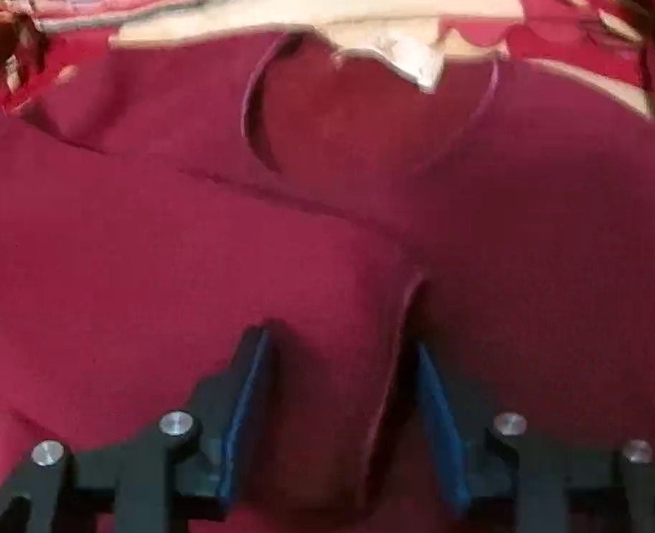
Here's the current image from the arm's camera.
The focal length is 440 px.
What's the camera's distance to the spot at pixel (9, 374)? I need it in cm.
12.6 centimetres.
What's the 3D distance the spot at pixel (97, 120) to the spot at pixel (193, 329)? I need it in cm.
14.7 centimetres.
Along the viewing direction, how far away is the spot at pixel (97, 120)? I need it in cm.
19.9 centimetres.
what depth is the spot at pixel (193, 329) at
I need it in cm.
12.1 centimetres.
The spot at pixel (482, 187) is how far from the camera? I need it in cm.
13.6 centimetres.
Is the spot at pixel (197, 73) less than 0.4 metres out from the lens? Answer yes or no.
Yes.
